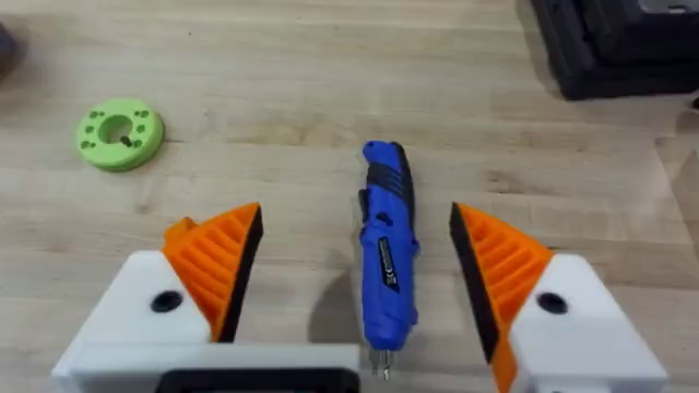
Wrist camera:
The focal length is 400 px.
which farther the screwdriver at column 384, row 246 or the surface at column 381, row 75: surface at column 381, row 75
